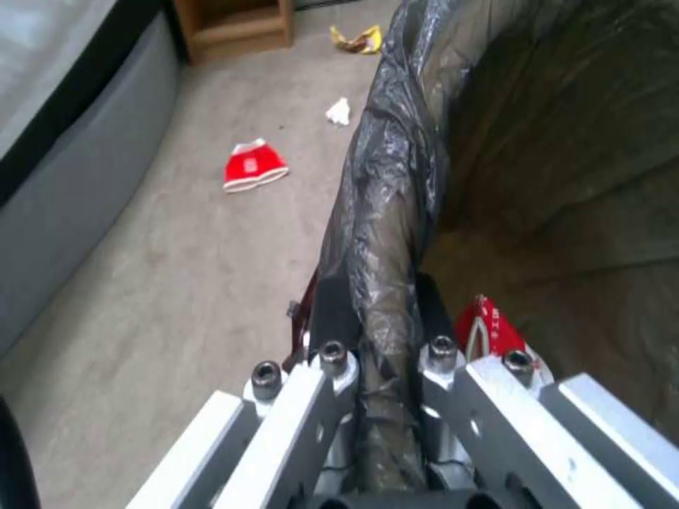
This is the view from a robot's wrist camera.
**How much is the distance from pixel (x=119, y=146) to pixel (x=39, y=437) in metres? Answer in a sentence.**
From pixel (x=119, y=146) to pixel (x=39, y=437) it is 0.519 m.

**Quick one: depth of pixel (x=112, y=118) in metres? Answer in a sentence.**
From the viewpoint of this photo, pixel (x=112, y=118) is 0.830 m away.

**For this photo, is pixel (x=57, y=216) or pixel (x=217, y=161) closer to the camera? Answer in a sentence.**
Pixel (x=57, y=216) and pixel (x=217, y=161) differ in depth, and the closer of them is pixel (x=57, y=216).

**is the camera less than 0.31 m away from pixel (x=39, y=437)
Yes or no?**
No.

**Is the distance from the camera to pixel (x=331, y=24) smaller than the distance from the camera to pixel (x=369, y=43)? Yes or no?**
No.

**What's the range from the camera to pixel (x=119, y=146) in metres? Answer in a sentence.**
Pixel (x=119, y=146) sits 0.856 m from the camera.

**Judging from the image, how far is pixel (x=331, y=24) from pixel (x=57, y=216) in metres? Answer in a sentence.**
In the real scene, pixel (x=331, y=24) and pixel (x=57, y=216) are separated by 1.149 m, point to point.

